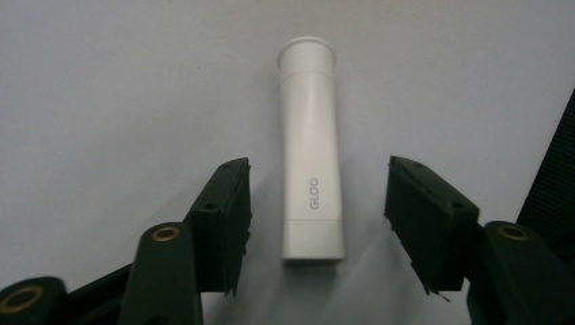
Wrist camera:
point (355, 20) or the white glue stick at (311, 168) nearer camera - the white glue stick at (311, 168)
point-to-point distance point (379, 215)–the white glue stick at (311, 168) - 3.6 cm
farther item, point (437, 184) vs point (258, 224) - point (258, 224)
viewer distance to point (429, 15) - 17.4 cm
